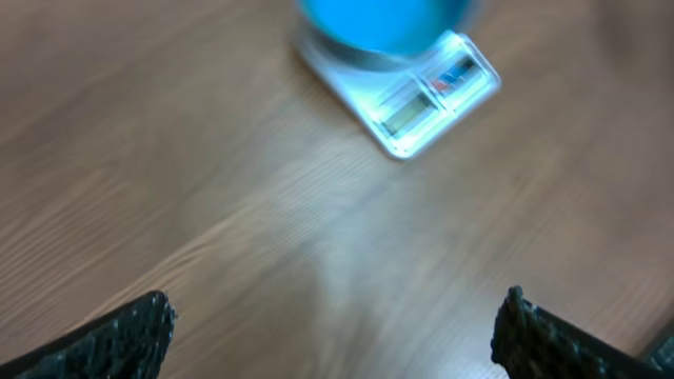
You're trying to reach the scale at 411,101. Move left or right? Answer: right
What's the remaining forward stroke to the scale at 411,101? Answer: 29.8 centimetres
